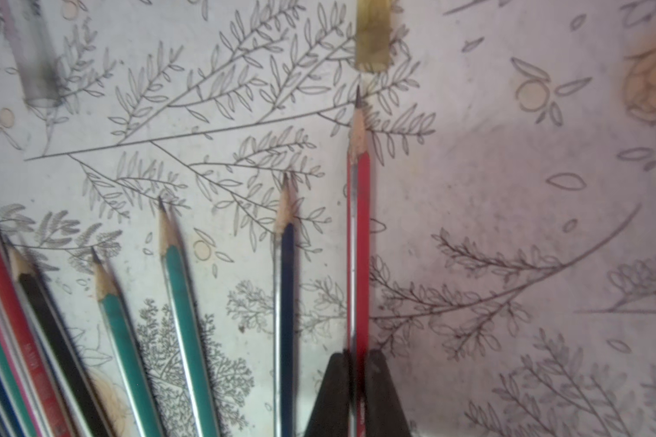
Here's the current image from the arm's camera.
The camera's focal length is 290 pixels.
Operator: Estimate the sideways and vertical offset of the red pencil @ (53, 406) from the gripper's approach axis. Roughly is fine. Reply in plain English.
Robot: To line the gripper up with the red pencil @ (53, 406) in its own frame, it should move 6 in left and 2 in down.
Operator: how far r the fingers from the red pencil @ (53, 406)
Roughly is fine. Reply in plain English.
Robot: Straight-line range from the fingertips to the red pencil @ (53, 406): 6 in.
